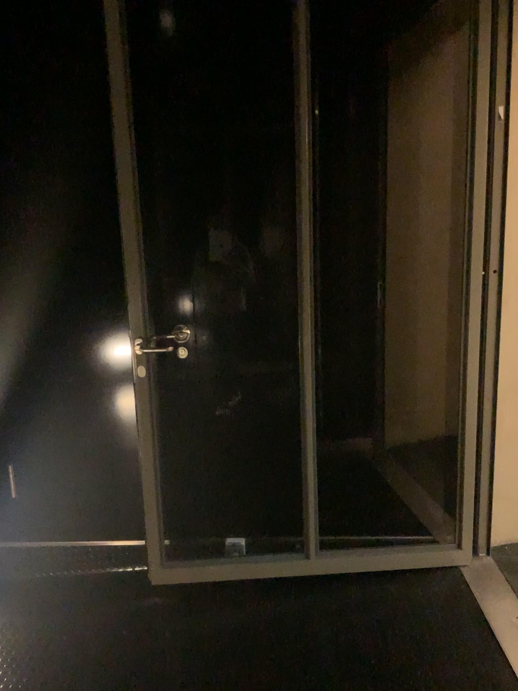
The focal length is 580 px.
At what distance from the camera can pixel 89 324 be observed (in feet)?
8.16

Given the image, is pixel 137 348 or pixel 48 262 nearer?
pixel 137 348

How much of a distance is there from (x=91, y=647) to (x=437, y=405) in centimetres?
169

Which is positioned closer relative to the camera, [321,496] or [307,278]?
[307,278]

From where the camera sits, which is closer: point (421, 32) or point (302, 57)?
point (302, 57)

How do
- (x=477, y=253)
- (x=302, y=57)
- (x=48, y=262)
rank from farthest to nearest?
(x=48, y=262), (x=477, y=253), (x=302, y=57)

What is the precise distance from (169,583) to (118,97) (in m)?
1.99

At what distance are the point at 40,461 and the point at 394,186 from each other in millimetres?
1974

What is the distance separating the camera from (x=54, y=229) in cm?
243

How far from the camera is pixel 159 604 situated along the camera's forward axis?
2400 mm

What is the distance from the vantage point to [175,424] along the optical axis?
8.40ft

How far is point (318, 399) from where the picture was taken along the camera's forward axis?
2.48 meters

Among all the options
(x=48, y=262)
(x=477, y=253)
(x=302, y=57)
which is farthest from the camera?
(x=48, y=262)

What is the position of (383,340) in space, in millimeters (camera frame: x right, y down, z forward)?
(533, 9, 2447)

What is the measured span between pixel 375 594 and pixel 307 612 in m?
0.29

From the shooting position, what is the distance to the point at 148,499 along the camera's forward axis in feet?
7.88

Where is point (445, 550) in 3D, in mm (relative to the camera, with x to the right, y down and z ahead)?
(827, 939, 2539)

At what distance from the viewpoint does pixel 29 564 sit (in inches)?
107

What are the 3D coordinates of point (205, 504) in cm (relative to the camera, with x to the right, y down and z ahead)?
(-24, 77, 266)

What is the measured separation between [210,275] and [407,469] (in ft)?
4.00

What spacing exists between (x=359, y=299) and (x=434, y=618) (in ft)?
4.14

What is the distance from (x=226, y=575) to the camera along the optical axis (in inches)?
97.4

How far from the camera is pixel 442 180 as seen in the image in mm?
2268
